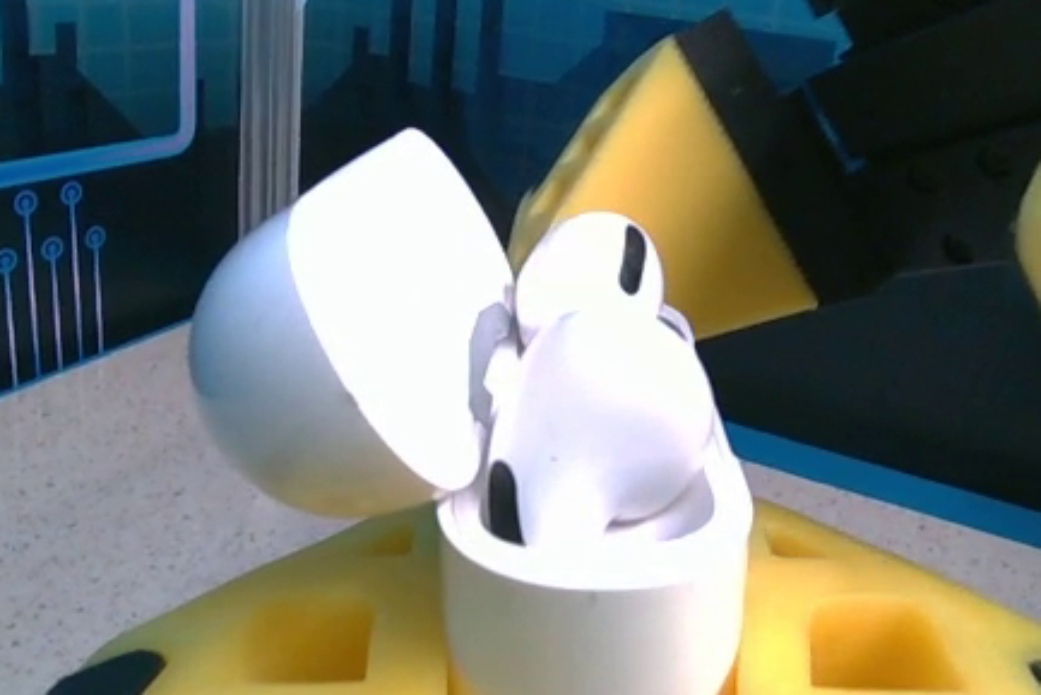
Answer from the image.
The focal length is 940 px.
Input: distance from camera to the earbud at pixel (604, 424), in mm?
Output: 60 millimetres
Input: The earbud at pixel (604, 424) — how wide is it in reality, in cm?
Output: 1.5 centimetres
